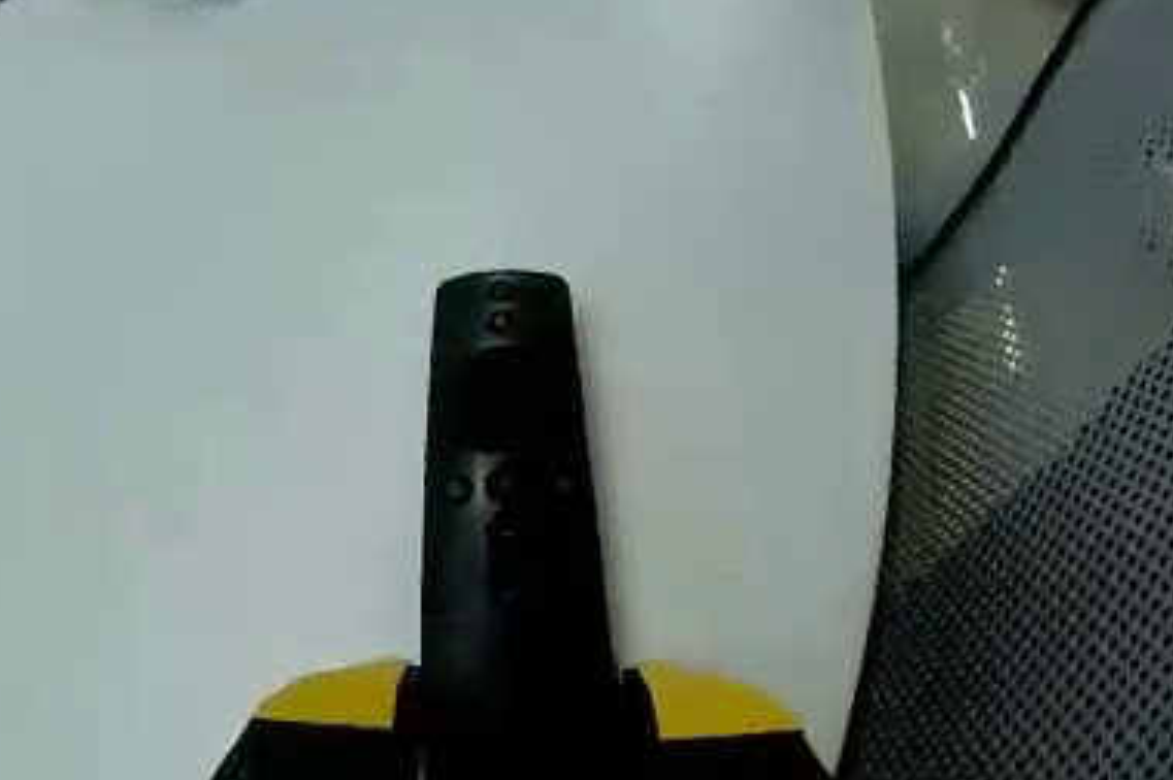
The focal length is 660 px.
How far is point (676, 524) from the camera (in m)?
0.14
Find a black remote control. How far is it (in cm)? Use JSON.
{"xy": [527, 750], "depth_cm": 9.1}
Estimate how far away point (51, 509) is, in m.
0.15
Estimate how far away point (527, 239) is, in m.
0.21
